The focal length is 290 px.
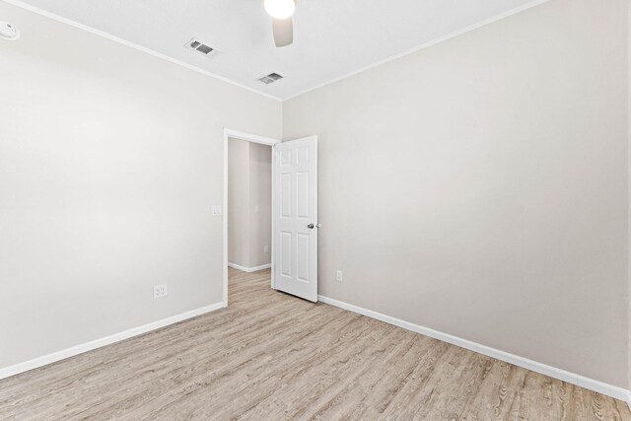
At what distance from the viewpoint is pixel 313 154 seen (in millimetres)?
3500

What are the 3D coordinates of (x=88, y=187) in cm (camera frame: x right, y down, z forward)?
(-192, -19, 243)

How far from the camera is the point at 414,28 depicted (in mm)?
2406

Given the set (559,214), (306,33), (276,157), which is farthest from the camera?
(276,157)

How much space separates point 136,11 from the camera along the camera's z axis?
221cm

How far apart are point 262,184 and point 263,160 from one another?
1.48 ft

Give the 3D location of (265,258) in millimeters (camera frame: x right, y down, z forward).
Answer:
(-920, 893, 5320)

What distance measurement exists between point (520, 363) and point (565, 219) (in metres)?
1.14

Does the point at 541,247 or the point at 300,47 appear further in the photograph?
the point at 300,47

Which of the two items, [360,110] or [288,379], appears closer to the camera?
[288,379]

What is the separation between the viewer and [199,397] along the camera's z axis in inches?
73.3

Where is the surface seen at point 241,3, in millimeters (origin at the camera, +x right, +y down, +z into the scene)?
(-541, -1505, 2092)

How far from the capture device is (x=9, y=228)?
2088 mm

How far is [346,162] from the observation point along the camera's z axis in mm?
3316

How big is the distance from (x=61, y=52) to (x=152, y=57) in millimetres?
706

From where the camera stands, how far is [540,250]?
2.11 meters

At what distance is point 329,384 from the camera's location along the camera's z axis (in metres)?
2.01

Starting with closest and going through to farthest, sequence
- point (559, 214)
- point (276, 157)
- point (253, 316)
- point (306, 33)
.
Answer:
point (559, 214), point (306, 33), point (253, 316), point (276, 157)

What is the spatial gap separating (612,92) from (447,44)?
48.7 inches

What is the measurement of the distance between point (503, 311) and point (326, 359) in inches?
57.3

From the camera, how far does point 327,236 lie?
3.54 m

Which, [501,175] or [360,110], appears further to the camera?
[360,110]

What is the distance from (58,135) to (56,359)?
1770 millimetres
